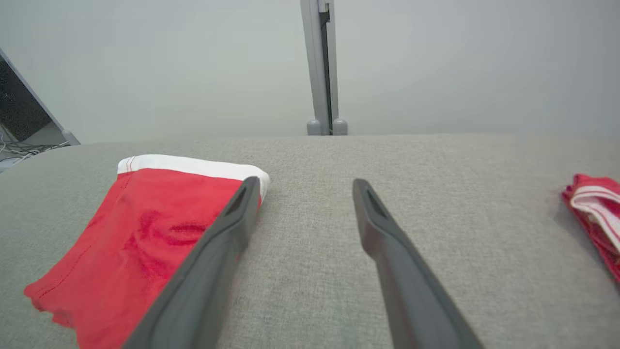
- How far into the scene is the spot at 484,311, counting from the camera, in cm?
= 14.7
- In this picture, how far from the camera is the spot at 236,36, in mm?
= 531
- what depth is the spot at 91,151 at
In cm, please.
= 42.8
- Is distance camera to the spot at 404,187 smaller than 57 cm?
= Yes
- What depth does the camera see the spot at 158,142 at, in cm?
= 41.8
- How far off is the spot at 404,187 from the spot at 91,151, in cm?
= 53.9
